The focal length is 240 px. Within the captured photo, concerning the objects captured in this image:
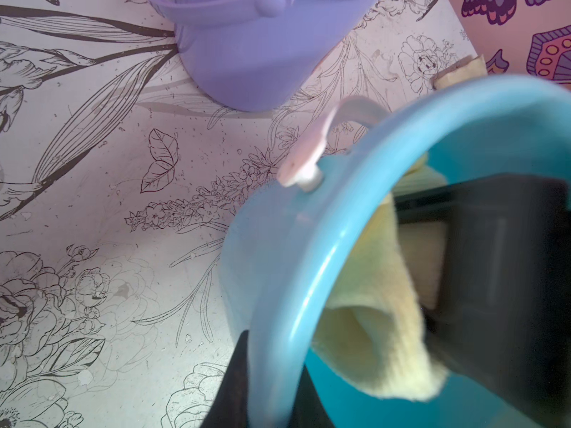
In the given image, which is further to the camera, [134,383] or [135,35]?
[135,35]

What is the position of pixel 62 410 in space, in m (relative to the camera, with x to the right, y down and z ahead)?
(-0.189, 0.156, 0.192)

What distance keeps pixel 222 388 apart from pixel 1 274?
25.3cm

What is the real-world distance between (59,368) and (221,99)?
28.3 centimetres

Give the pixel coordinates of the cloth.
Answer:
(375,334)

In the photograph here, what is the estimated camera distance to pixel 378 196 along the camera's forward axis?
63mm

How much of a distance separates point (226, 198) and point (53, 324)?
0.186 m

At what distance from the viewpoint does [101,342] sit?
0.207m

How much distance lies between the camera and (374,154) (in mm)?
65

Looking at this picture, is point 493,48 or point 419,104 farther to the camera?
point 493,48

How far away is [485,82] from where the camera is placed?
0.075 metres

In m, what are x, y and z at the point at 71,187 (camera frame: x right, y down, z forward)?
(-0.203, -0.024, 0.212)

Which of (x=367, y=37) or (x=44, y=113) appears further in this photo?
(x=367, y=37)

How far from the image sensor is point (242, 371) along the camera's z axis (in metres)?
0.073

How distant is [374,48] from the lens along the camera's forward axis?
37.6cm

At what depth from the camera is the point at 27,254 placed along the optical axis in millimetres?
195

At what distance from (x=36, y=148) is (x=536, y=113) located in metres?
0.340

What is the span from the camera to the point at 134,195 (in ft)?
0.757
